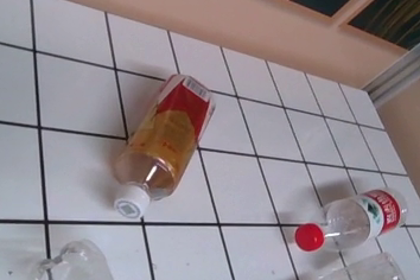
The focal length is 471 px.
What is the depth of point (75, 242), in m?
0.38
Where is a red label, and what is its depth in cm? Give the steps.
Location: (166, 140)
Edges: (151, 108), (198, 137)
Apparent span = √((198 - 151)² + (137 - 108)²) = 55 px
True span ≈ 5.9 cm
Distance = focal length · true span / apparent span = 471 · 5.9 / 55 = 50.5 cm
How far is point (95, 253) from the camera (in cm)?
42.3
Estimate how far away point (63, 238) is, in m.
0.42
